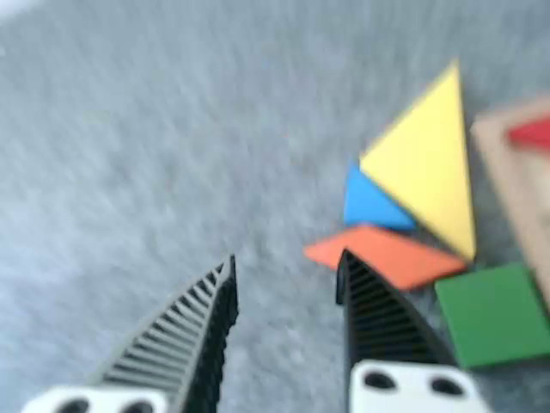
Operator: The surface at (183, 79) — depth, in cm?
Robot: 26.2
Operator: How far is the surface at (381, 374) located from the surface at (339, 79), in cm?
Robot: 18.1
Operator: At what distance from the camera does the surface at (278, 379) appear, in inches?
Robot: 7.4
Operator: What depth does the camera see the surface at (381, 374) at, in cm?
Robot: 7.4
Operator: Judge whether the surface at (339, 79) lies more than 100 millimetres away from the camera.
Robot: Yep
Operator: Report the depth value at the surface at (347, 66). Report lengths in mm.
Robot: 223
